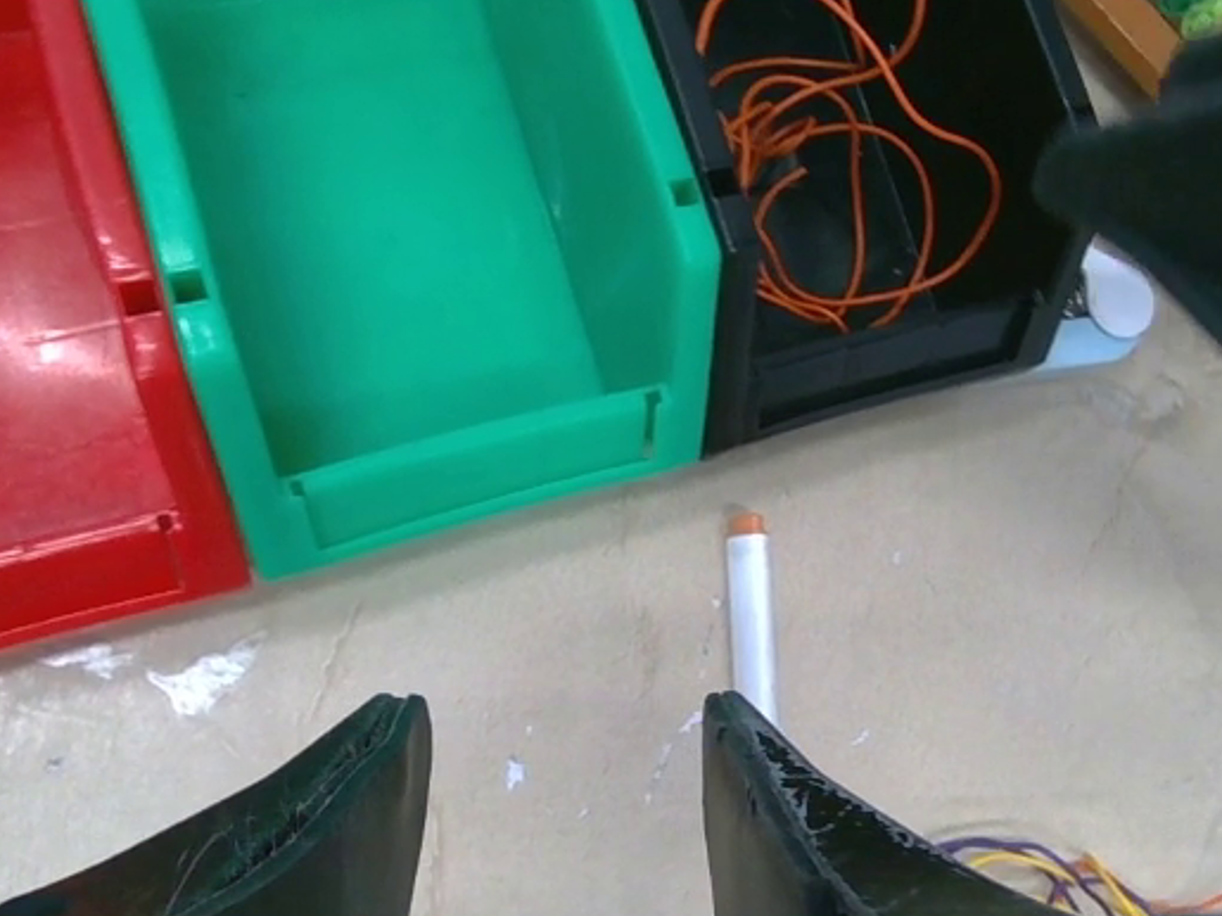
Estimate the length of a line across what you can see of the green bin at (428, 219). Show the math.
Actual span: about 11.8 cm
Edges: (165, 275), (676, 131)
Apparent span = sqrt((676 - 165)^2 + (275 - 131)^2) = 531 px
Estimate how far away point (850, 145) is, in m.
0.336
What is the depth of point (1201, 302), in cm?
17.1
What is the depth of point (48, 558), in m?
0.223
